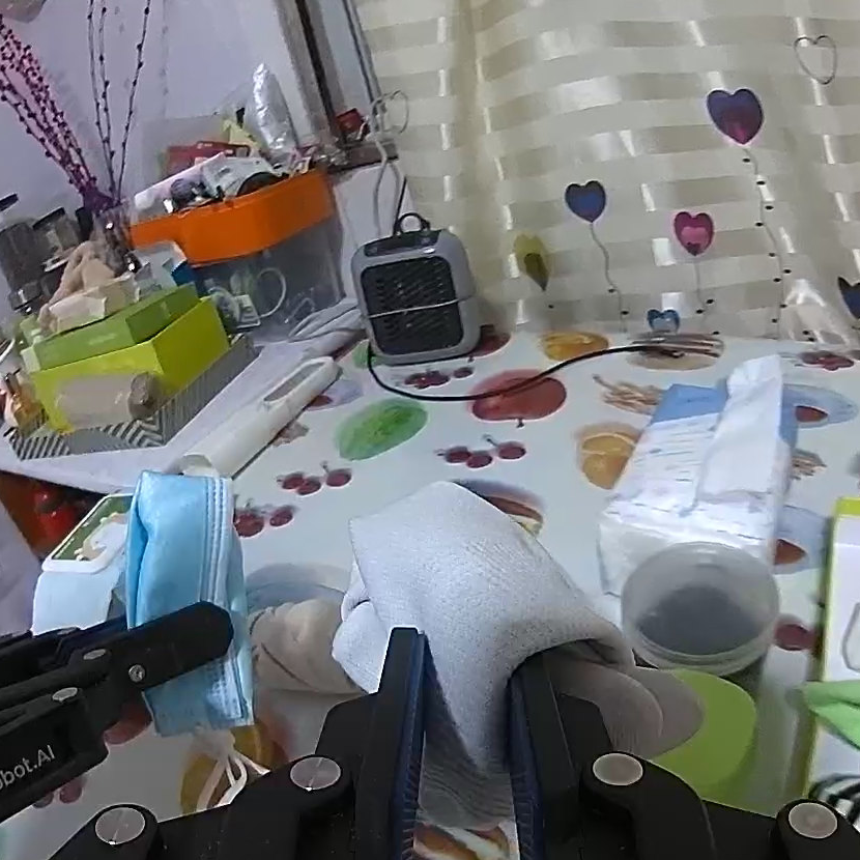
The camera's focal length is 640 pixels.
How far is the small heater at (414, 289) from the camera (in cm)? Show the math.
True size ≈ 12.0 cm
Endpoints: (358, 304), (472, 275)
Size in pixels = √((472 − 358)² + (304 − 275)²) = 118 px
Depth = focal length × true size / size in pixels = 640 × 12.0 / 118 = 65.1 cm
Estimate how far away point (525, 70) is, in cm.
58.3
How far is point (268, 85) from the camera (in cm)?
76.5
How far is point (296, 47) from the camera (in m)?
0.736
